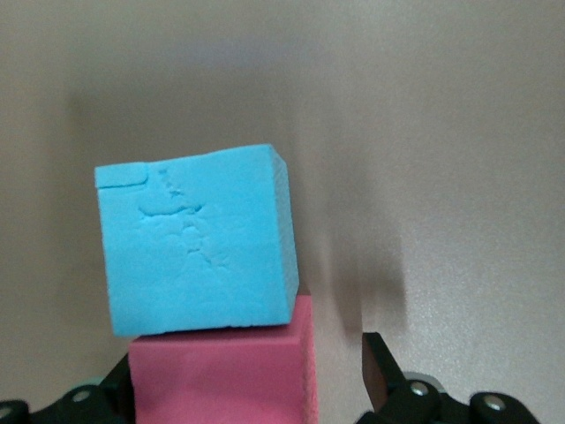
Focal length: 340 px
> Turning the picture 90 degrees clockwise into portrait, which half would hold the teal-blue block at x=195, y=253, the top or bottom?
top
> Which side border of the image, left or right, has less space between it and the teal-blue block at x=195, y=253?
left
